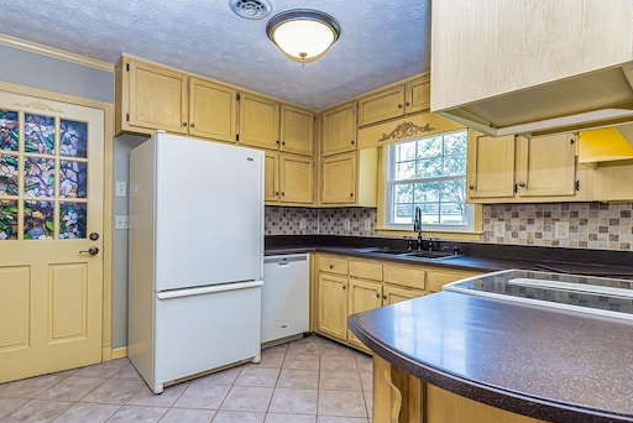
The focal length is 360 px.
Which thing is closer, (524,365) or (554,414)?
(554,414)

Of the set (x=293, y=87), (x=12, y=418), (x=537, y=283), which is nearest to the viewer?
(x=537, y=283)

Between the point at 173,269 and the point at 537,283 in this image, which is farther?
the point at 173,269

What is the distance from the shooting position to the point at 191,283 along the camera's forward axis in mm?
2305

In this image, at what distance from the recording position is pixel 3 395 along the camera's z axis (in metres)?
2.07

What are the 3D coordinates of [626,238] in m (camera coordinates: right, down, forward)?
(1.75, 0.15, 2.07)

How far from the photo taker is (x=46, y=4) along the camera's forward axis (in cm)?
195

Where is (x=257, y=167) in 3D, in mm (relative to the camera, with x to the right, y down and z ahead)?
(-443, -325, 2672)

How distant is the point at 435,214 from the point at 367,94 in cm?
120

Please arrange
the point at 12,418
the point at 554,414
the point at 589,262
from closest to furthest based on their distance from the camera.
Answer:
the point at 554,414 → the point at 12,418 → the point at 589,262

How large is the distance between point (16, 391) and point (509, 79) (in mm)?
2997

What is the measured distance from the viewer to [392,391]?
2.99 feet

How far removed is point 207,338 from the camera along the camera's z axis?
2389 millimetres

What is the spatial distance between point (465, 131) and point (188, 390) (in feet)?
8.76

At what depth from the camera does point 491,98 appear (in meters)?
0.84

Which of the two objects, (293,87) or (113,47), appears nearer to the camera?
(113,47)

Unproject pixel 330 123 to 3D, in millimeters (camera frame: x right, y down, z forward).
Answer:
(136, -867, 3564)

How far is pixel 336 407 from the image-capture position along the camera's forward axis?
6.70ft

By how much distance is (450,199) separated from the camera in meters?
2.99

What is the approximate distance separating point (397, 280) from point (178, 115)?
2.05m

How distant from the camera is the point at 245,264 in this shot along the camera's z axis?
102 inches

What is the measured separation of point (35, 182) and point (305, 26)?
6.81 feet

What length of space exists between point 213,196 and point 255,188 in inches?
13.8
